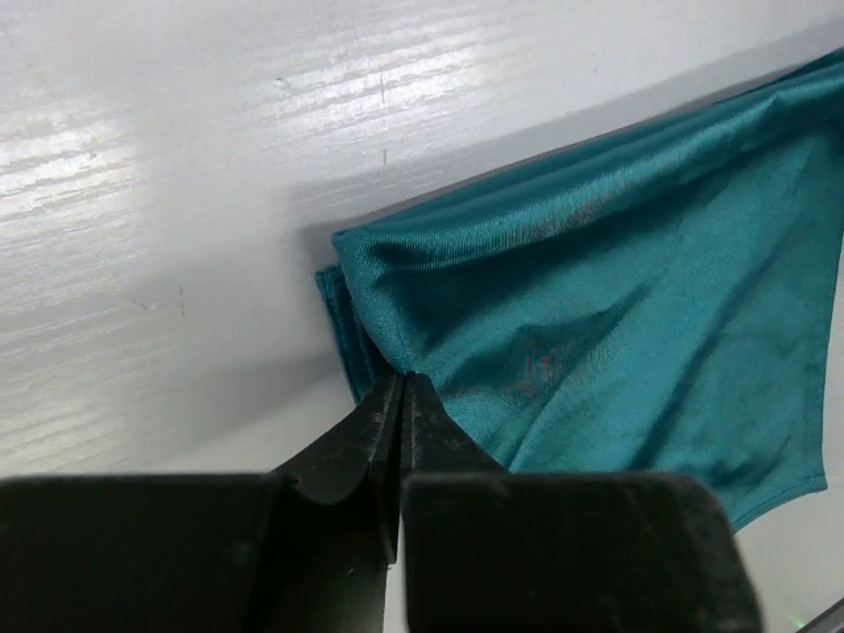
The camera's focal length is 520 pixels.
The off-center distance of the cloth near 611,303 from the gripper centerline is 8 cm to the right.
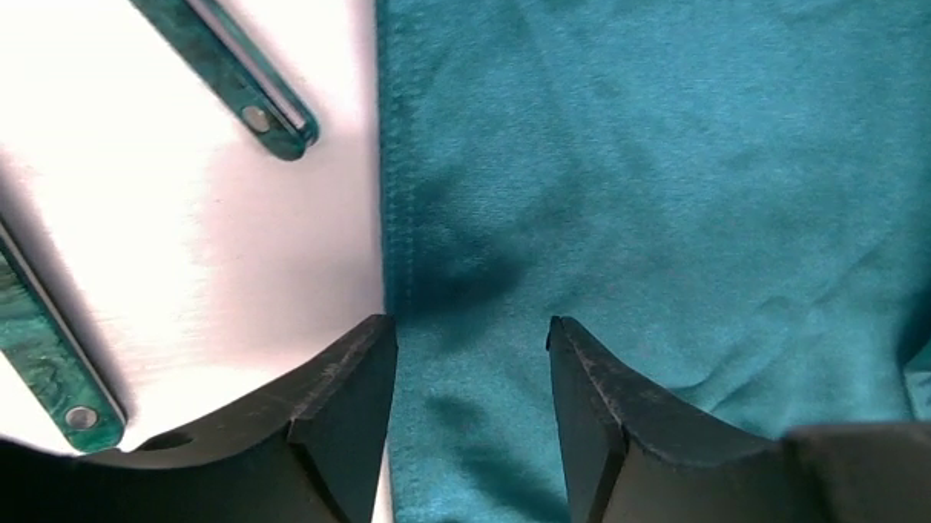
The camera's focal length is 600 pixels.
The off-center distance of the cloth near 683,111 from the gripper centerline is 6 cm to the right.
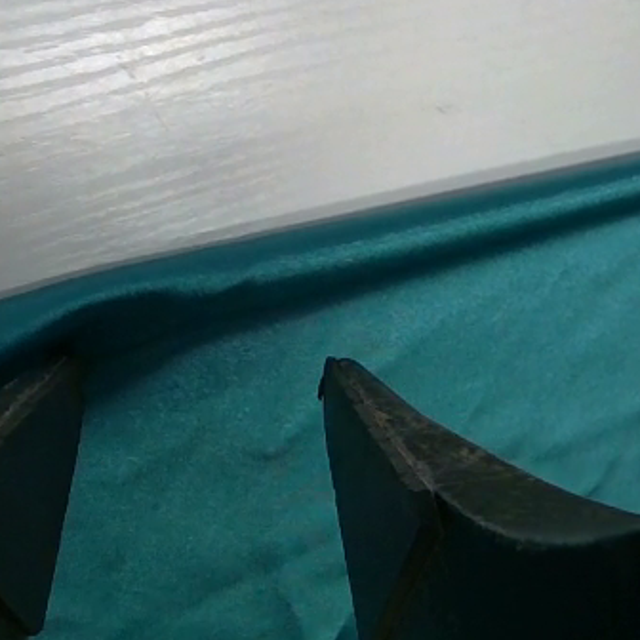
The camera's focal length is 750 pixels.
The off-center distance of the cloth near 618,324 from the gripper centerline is 13 cm to the right.
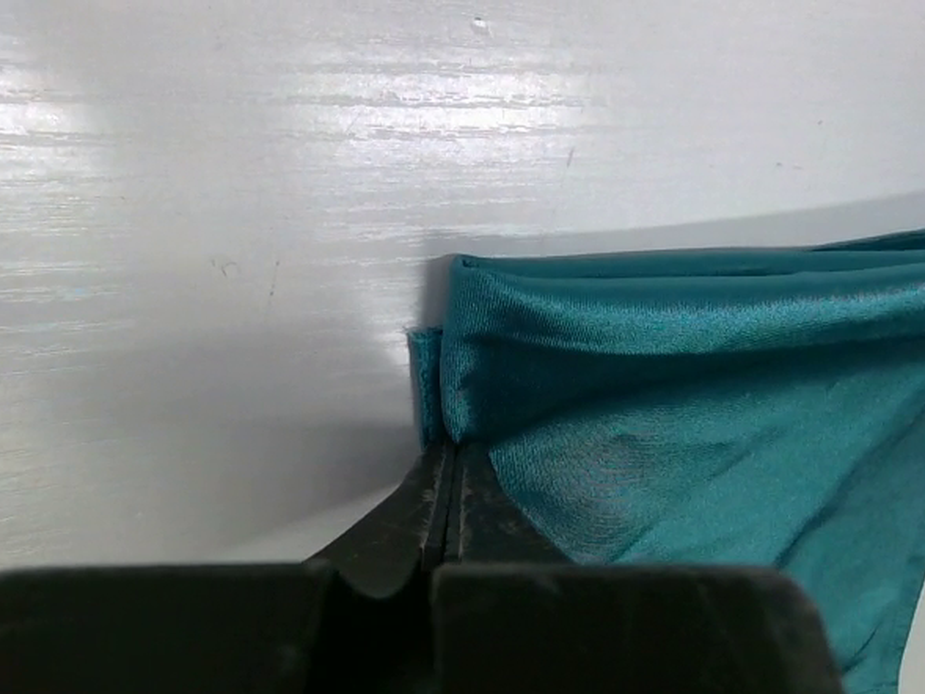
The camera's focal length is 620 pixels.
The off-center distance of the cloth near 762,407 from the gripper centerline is 10 cm to the right.
